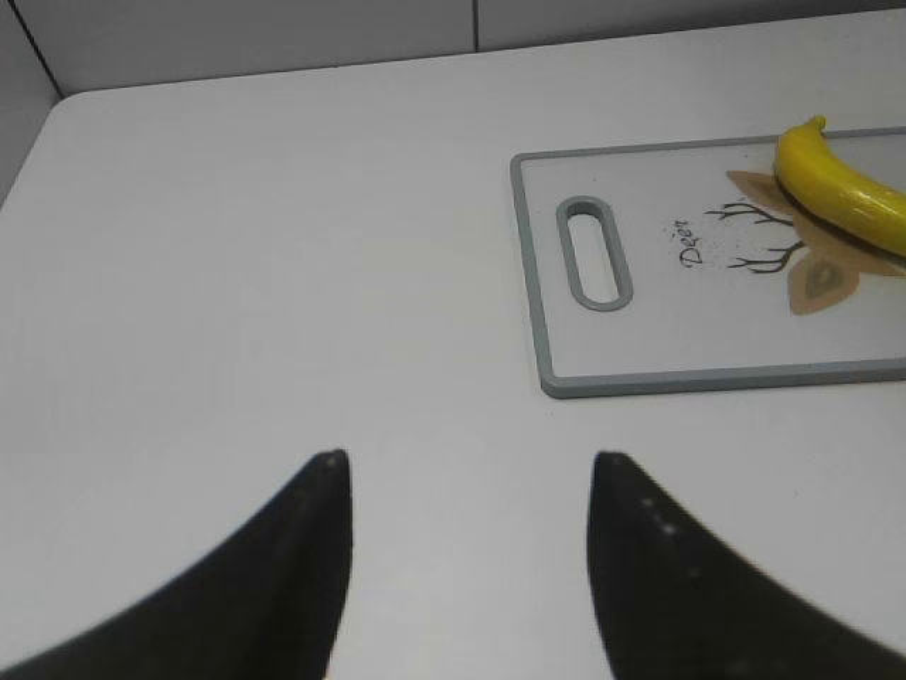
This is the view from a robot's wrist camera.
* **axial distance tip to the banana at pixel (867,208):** 33.7 centimeters
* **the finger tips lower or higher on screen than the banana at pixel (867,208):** lower
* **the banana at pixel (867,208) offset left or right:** right 25.3 centimeters
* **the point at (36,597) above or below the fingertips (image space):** below
